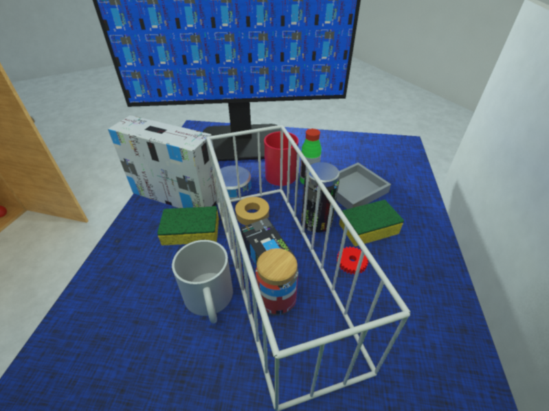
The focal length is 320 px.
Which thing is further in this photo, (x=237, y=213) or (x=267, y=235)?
(x=237, y=213)

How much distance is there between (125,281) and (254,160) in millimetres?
416

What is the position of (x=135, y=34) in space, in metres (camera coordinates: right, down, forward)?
(-0.293, -0.361, 0.681)

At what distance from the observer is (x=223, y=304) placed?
510mm

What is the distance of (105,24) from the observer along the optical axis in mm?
663

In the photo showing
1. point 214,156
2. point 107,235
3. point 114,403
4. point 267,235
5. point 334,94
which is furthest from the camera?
point 334,94

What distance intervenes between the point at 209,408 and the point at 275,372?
0.502ft

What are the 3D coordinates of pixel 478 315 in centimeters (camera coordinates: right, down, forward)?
(32.0, 17.4, 50.7)

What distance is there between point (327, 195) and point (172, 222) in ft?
1.019

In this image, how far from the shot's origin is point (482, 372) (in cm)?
44.5

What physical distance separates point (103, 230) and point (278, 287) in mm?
1434

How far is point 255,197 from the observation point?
0.687m

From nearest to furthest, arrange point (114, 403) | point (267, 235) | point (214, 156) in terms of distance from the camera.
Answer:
1. point (114, 403)
2. point (214, 156)
3. point (267, 235)

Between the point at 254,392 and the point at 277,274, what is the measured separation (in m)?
0.156

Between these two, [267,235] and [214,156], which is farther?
[267,235]

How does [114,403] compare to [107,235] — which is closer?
[114,403]

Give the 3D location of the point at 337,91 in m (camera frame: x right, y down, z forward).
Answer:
(0.155, -0.283, 0.801)

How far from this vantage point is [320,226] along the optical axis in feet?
2.033

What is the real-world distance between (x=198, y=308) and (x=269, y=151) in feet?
1.170

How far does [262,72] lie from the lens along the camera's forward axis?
2.476ft

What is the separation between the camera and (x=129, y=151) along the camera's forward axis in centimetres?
63.6

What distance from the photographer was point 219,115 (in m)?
2.495

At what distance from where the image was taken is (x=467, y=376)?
0.442 metres
